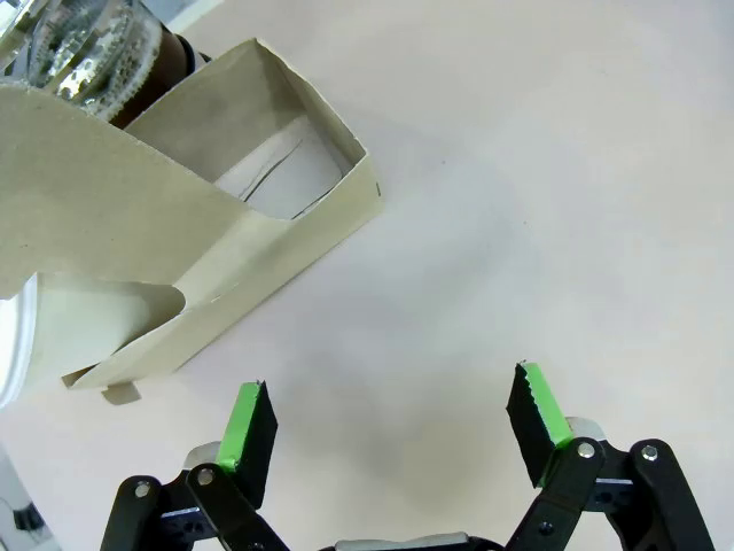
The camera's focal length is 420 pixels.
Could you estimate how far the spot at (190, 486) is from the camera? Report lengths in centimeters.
8.4 centimeters.
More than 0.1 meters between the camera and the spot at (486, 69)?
Yes.
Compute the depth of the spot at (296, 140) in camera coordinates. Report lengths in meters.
0.252 meters.
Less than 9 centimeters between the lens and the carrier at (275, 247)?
No.
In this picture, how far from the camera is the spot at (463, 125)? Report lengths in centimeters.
23.8 centimeters.
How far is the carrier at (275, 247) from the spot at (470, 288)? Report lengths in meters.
0.111 meters.
